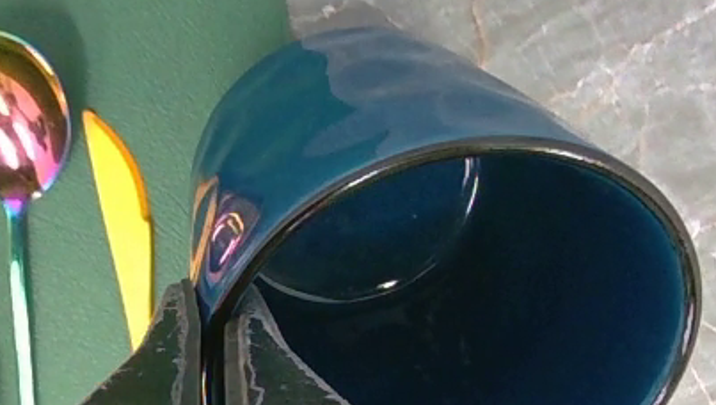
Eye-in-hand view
Operator: Need depth of point <20, 123> from the camera. Tell me briefly.
Robot: Depth: 19.8 cm.
Operator: Need the closer of point <452, 198> and point <253, 258> to the camera. Tell me briefly.
Robot: Point <253, 258>, it seems.
Operator: Length of the straight line joining point <253, 258> and point <164, 331>? Answer in a sentence.
Robot: I get 1.8 cm.
